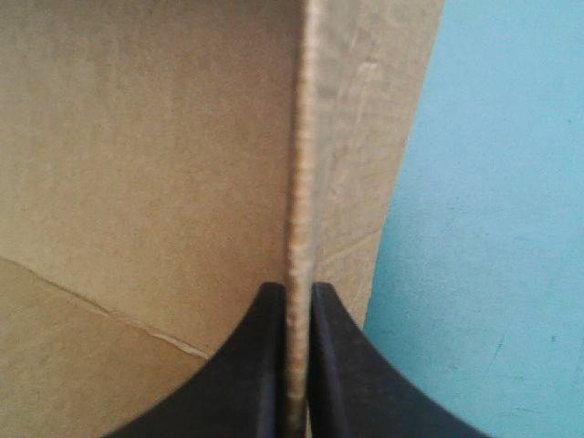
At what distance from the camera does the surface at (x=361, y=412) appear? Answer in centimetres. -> 6.5 centimetres or so.
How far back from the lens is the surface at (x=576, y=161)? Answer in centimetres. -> Somewhere near 36.2 centimetres.
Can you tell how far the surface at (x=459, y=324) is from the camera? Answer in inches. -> The camera is 13.7 inches from the surface at (x=459, y=324).
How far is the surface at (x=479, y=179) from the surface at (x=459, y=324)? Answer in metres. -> I get 0.117 metres.
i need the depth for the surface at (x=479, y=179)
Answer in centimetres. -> It's 37.1 centimetres away.
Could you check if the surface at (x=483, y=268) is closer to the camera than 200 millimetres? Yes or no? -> No.
